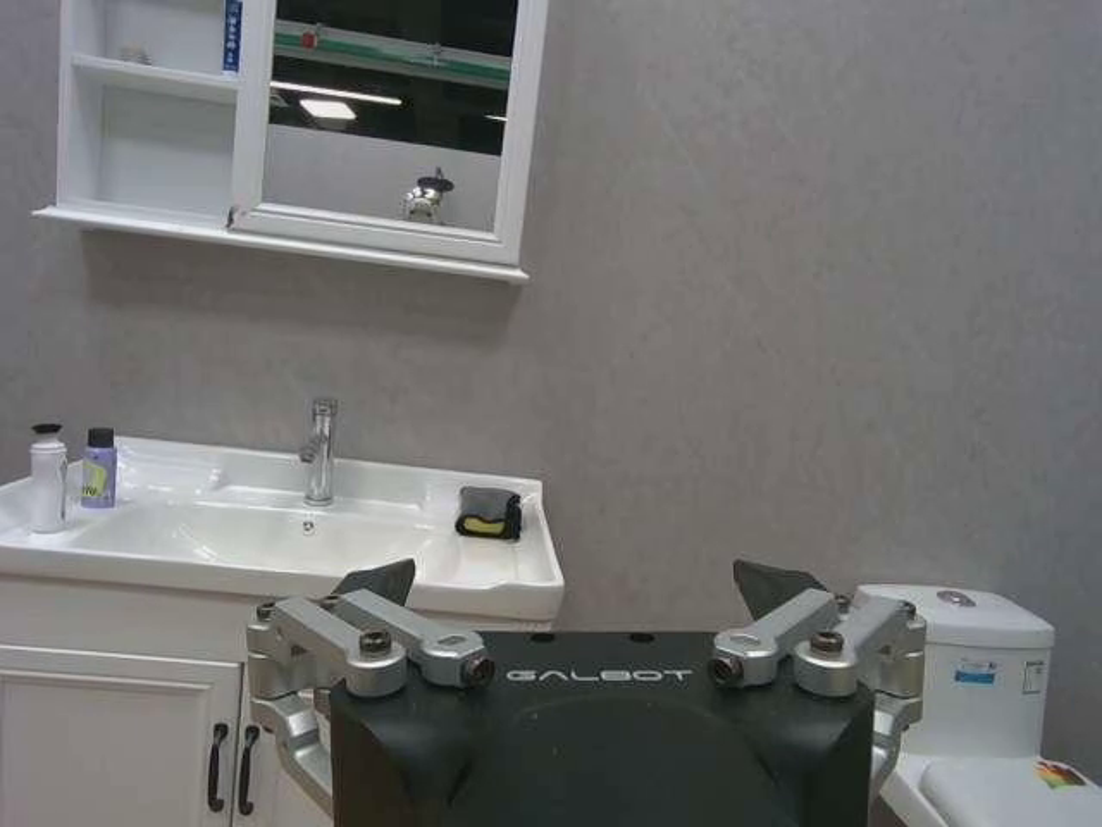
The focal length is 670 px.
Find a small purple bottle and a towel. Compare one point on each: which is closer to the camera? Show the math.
Small purple bottle: pixel (100, 469), depth ≈ 102.0 cm
Towel: pixel (488, 510), depth ≈ 113.8 cm
Compare the depths: 102.0 < 113.8
Answer: small purple bottle
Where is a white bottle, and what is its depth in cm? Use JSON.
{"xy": [50, 476], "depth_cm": 89.6}
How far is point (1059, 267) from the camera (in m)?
1.317
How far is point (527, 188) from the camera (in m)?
1.216
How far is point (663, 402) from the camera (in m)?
1.301
